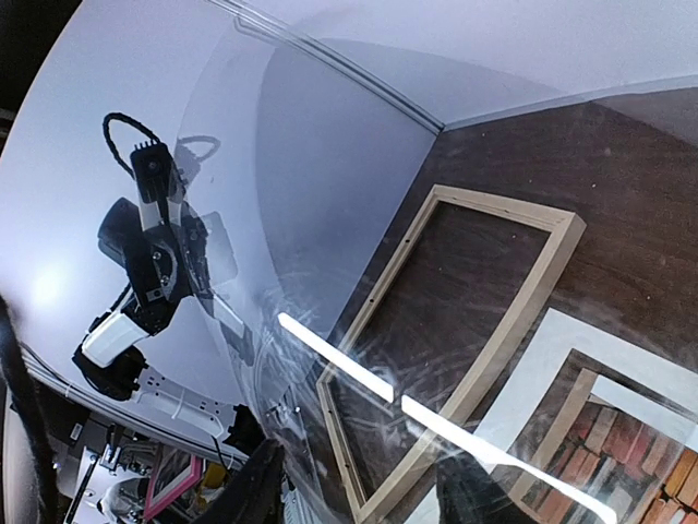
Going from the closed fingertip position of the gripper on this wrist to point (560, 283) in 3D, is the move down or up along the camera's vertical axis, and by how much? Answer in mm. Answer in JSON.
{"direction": "up", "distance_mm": 31}

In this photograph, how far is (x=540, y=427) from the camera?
0.277 m

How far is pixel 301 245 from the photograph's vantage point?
2.717 feet

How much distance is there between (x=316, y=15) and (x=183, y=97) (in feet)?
1.092

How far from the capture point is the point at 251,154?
2.506 ft

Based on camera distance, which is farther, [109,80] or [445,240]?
[109,80]

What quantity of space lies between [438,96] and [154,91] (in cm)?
61.9

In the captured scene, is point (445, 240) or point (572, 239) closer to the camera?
point (572, 239)

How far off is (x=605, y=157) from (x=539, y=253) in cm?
13.8

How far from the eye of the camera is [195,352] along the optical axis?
2.625 feet

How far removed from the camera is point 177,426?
0.823 meters

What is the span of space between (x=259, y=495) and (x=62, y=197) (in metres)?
0.896

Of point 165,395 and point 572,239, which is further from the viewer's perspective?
point 165,395

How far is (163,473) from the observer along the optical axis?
0.943m

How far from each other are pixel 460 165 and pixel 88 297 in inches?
33.96

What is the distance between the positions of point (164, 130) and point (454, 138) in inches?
24.37

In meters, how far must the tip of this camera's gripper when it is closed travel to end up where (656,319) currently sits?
0.273

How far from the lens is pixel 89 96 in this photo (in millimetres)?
630

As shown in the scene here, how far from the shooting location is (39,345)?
68.9cm

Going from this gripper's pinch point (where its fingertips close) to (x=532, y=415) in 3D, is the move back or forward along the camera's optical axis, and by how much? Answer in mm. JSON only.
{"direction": "forward", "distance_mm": 199}

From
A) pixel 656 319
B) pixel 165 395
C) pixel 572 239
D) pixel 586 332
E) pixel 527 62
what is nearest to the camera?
pixel 656 319

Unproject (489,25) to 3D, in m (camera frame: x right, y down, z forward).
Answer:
(0.188, -0.326, 0.421)

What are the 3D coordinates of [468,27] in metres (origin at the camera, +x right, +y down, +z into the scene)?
(0.167, -0.339, 0.451)

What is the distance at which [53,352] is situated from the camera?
703 mm

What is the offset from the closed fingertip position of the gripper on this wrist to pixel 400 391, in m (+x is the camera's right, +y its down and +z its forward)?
(0.063, 0.128, 0.399)

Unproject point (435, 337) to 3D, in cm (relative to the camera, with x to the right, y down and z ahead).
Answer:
(10.9, 10.5, 48.2)

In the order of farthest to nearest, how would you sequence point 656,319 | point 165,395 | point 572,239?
point 165,395, point 572,239, point 656,319
